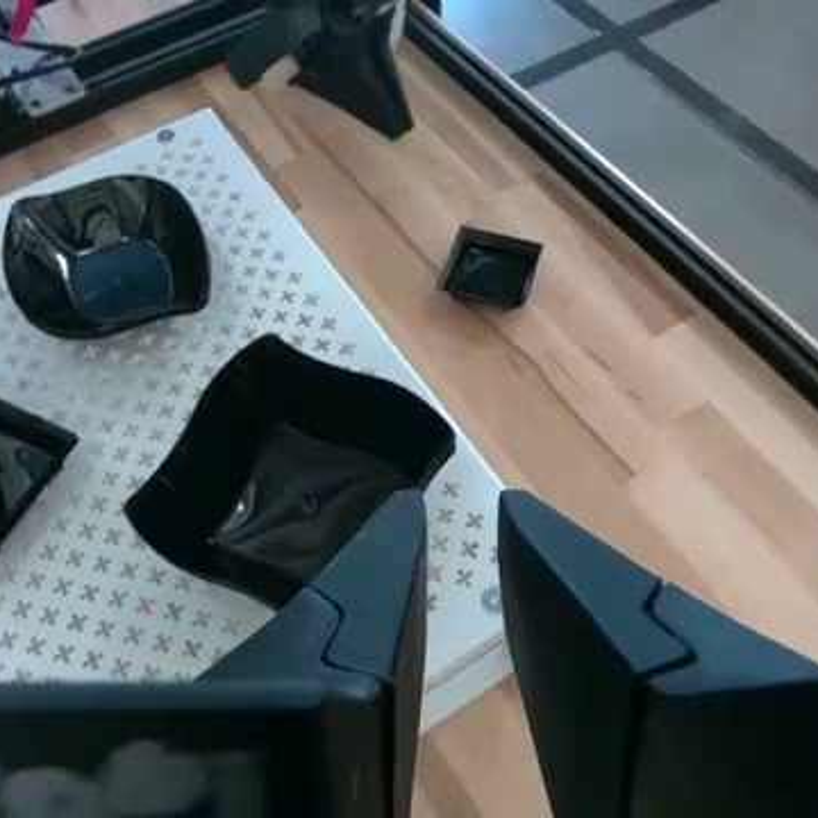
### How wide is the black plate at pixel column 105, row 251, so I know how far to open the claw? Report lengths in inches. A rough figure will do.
approx. 3 in

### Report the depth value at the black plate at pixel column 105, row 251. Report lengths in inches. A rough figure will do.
approx. 13 in

